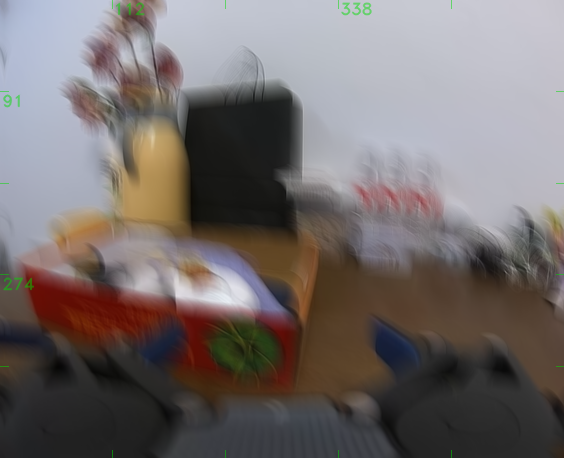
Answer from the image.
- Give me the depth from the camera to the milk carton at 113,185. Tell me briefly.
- I'd say 58.0 cm.
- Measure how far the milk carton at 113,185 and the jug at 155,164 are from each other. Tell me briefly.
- ~19.8 cm
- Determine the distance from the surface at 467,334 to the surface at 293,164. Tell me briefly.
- 45.6 cm or so.
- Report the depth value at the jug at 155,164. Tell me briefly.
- Estimated at 46.9 cm.
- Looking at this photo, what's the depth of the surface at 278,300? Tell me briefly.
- That's 30.9 cm.
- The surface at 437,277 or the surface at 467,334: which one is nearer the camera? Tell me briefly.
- Pretty sure it's the surface at 467,334.
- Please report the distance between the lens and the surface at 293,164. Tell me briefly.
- The surface at 293,164 sits about 59.6 cm away.
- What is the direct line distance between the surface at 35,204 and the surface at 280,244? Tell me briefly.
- I get 124.2 cm.
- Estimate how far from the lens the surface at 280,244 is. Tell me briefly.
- About 40.8 cm from the camera.
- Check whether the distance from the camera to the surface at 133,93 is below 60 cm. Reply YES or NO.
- YES.
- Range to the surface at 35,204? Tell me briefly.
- The depth is 94.7 cm.
